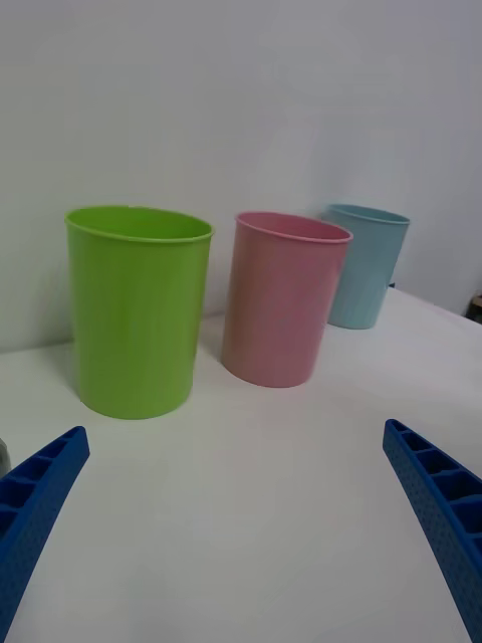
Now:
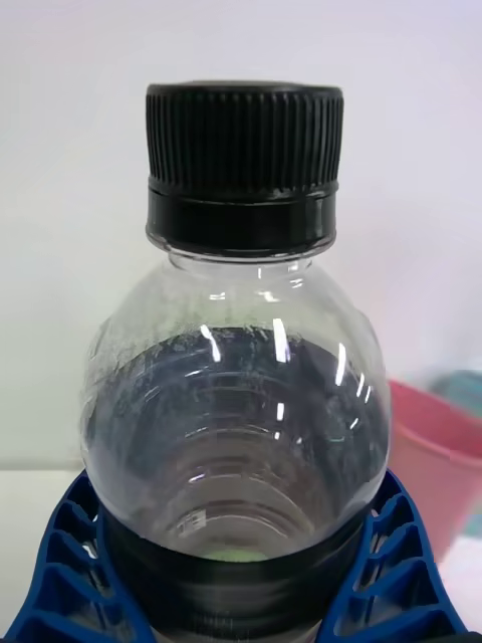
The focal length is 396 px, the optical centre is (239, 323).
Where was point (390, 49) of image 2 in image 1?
out of view
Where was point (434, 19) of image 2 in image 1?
out of view
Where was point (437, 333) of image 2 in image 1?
[310, 171]
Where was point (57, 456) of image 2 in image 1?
[13, 336]
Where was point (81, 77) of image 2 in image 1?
out of view
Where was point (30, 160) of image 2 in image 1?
out of view
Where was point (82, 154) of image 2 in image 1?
out of view
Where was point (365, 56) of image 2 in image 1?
out of view
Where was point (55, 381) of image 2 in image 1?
out of view
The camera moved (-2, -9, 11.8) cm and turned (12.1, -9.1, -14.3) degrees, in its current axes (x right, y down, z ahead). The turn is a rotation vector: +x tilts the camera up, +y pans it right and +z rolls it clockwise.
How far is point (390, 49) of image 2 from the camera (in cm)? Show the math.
Match in image 1: out of view, so can't triangulate
Depth ≈ 43.6 cm
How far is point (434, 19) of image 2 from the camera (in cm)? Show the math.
Match in image 1: out of view, so can't triangulate
Depth ≈ 44.1 cm
